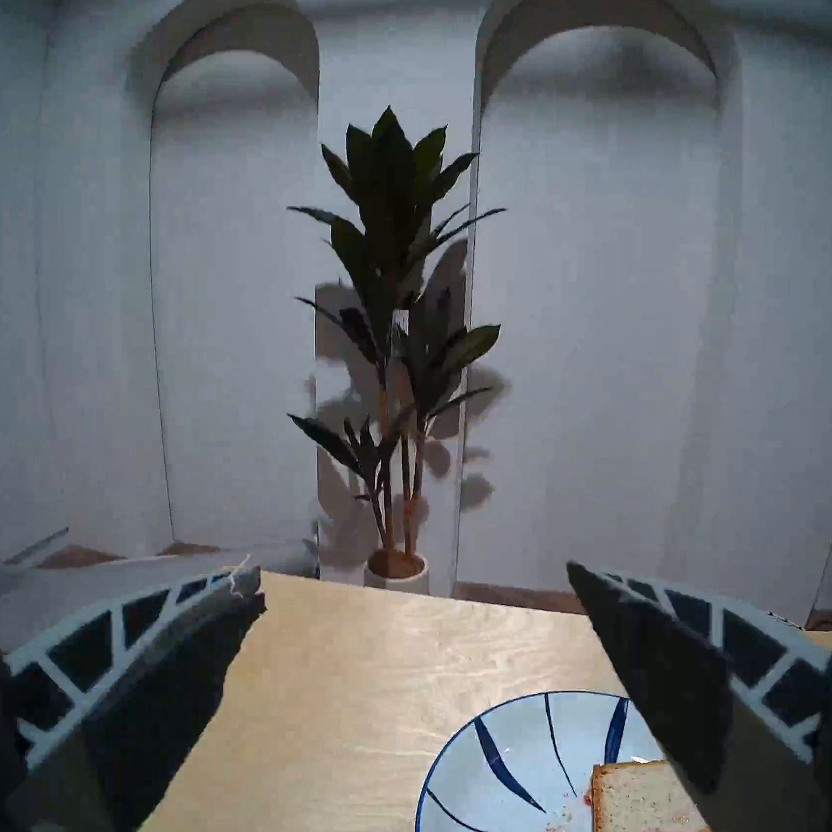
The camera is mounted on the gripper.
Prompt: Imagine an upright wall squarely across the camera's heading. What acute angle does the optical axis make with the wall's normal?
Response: 12°

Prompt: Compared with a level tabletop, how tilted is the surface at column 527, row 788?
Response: 5°

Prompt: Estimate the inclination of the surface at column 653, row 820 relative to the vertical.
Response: 70°

